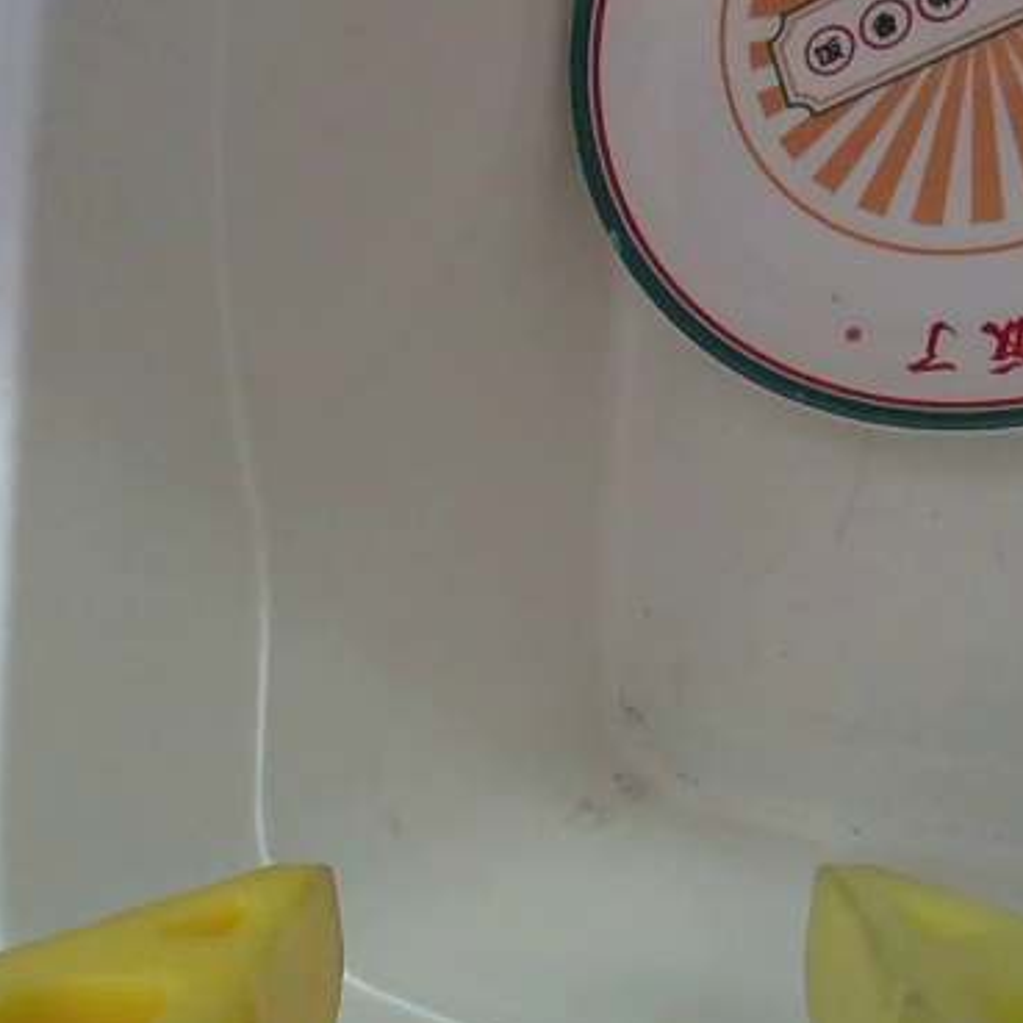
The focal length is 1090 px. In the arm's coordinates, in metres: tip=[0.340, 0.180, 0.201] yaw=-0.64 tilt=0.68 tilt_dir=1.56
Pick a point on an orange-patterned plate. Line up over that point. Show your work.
Orange-patterned plate: pixel (957, 142)
Where the gripper would land: (901, 718)
Error right in the picture ≈ 0.019 m
Error up in the picture ≈ 0.124 m
Picture right, in the arm's axes = (cos(yaw), sin(yaw)) = (cos(-0.64), sin(-0.64)) = (0.802, -0.597)
Picture up, in the arm's axes = (-sin(yaw), cos(yaw)) = (0.597, 0.802)
Move = error right · picture right + error up · picture up = 0.019 · (0.802, -0.597) + 0.124 · (0.597, 0.802) = (0.089, 0.088) m
Goal = tip + move = (0.340, 0.180) + (0.089, 0.088) = (0.429, 0.268) m
Distance to move = √(0.089² + 0.088²) = 0.125 m
Lined up before moving (within 0.02 m)? 0.125 ≥ 0.02, so no
